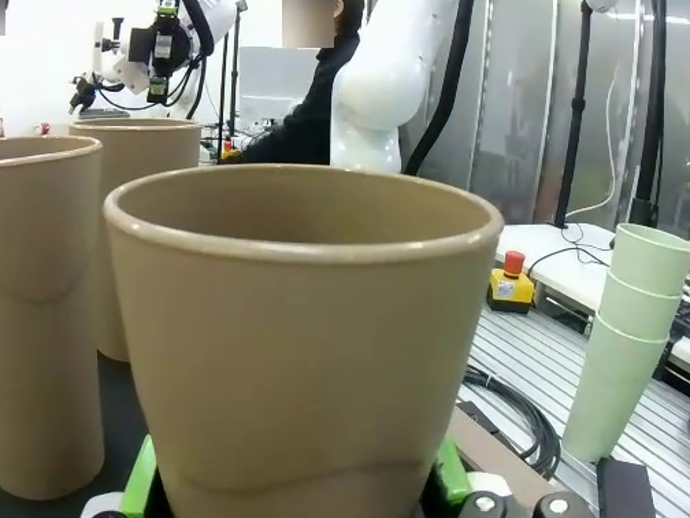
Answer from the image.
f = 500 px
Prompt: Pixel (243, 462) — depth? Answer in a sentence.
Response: The photo places pixel (243, 462) at a depth of 7.5 centimeters.

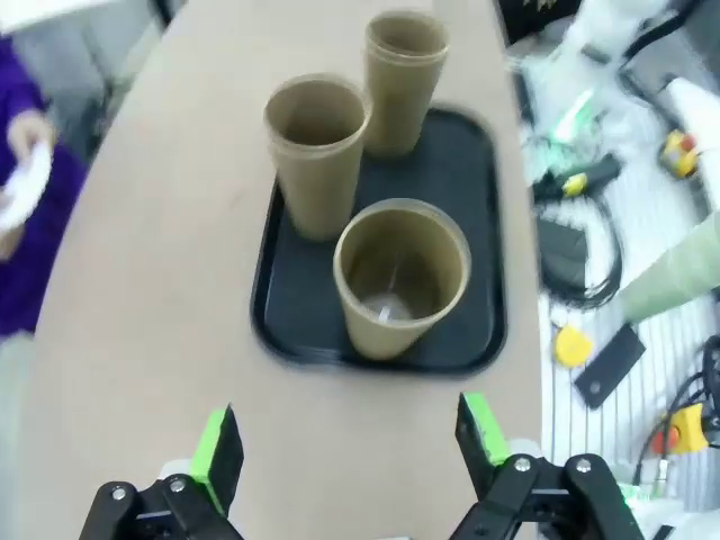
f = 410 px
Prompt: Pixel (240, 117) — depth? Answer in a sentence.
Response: The photo places pixel (240, 117) at a depth of 49.4 centimeters.

